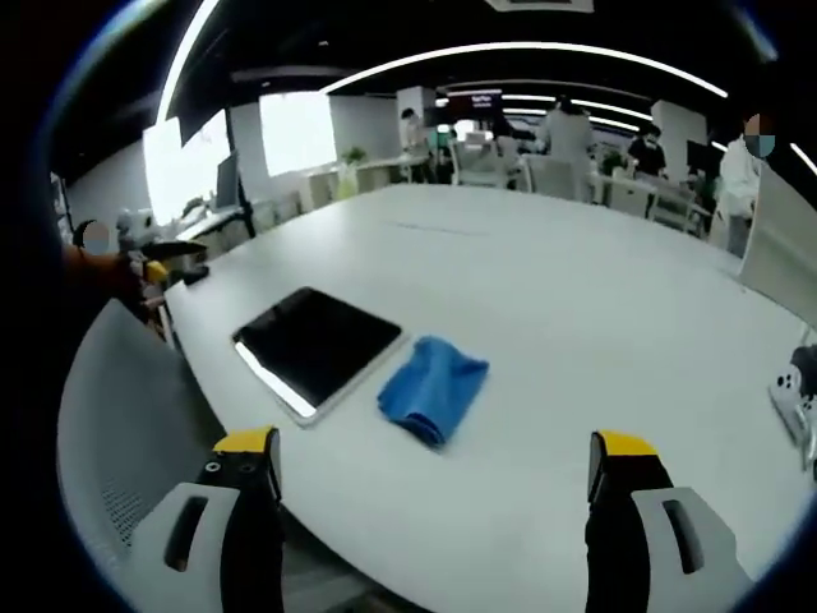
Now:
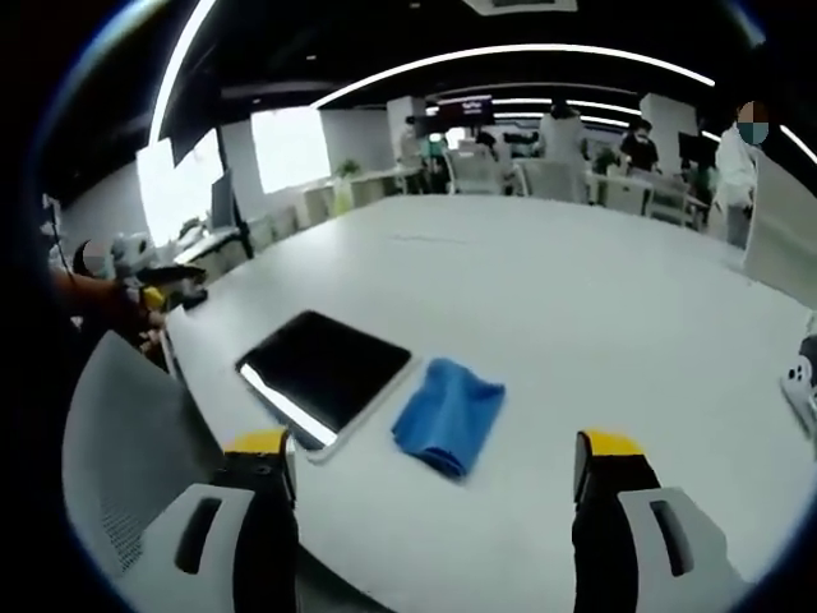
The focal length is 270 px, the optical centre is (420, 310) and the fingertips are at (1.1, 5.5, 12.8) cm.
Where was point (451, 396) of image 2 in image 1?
[436, 370]
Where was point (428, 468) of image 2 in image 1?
[409, 435]
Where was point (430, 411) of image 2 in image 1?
[415, 383]
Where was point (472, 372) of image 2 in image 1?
[457, 349]
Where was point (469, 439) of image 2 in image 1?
[450, 410]
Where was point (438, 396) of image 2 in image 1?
[423, 369]
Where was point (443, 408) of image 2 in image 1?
[427, 380]
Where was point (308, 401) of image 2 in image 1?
[299, 371]
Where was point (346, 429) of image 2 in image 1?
[334, 396]
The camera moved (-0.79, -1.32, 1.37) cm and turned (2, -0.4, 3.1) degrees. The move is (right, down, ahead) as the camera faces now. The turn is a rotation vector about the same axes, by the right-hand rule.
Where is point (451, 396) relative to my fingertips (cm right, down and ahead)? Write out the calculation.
Match in image 1: (436, 370)
Lens distortion: too large to triangulate
Estimated depth ≈ 21.9 cm
Right of the camera ≈ 2.6 cm
Down from the camera ≈ 7.3 cm
From the fingertips = (right, down, depth) - fingertips = (2.6, 7.3, 21.9) - (1.1, 5.5, 12.8) = (1.5, 1.8, 9.1) cm
Would closing now pinch that exact spot? no
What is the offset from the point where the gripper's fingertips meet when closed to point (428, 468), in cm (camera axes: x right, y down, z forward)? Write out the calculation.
Match in image 1: (409, 435)
Lens distortion: too large to triangulate
Estimated depth ≈ 19.0 cm
Right of the camera ≈ 0.6 cm
Down from the camera ≈ 12.7 cm
From the fingertips = (right, down, depth) - fingertips = (0.6, 12.7, 19.0) - (1.1, 5.5, 12.8) = (-0.5, 7.2, 6.2) cm
Would closing now pinch that exact spot? no
